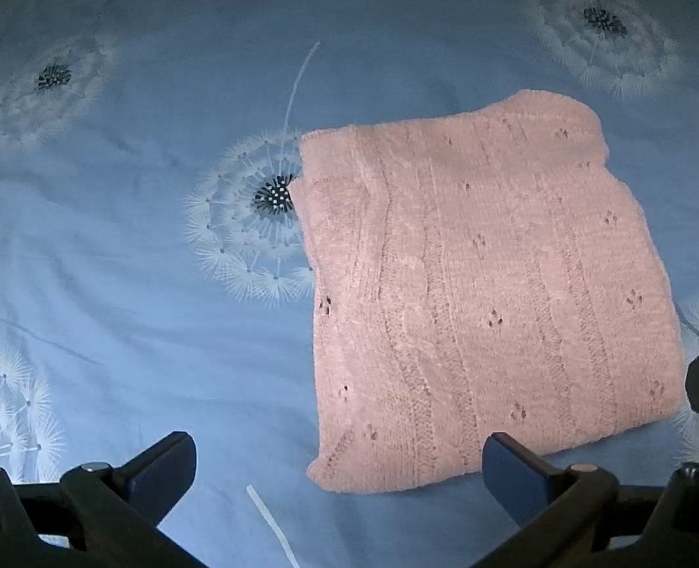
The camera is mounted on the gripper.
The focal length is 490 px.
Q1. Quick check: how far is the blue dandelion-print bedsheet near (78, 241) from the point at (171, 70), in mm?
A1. Looks like 194 mm.

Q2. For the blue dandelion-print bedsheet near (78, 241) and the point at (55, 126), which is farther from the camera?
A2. The point at (55, 126), I'd say.

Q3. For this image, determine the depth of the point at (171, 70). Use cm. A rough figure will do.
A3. That's 43 cm.

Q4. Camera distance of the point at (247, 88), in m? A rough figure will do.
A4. Somewhere near 0.40 m.

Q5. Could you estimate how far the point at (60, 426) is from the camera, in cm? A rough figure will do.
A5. Around 30 cm.

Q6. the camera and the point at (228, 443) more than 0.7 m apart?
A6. no

